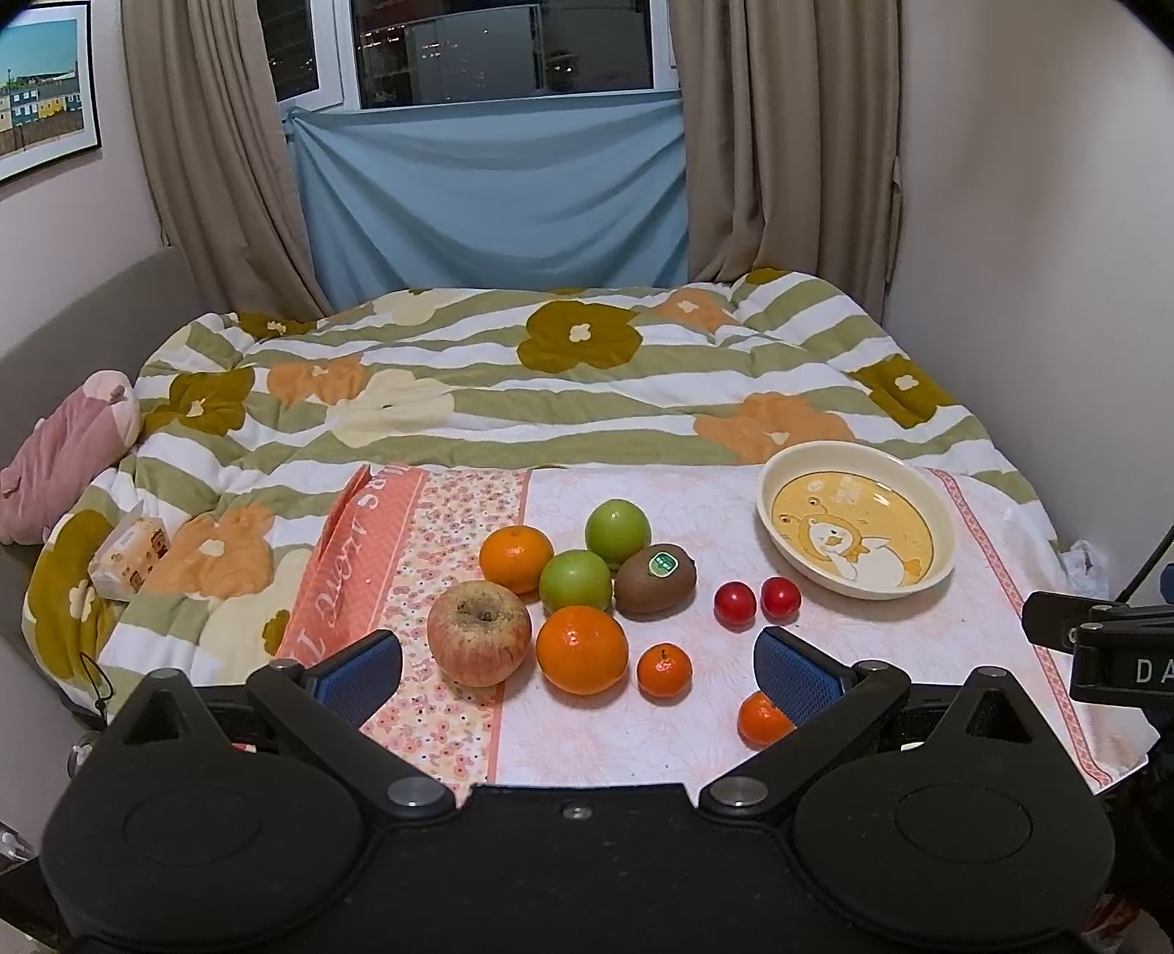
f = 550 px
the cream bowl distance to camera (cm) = 50.7
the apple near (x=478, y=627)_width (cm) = 6.8
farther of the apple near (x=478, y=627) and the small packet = small packet
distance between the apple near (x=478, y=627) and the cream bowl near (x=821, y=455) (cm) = 37.3
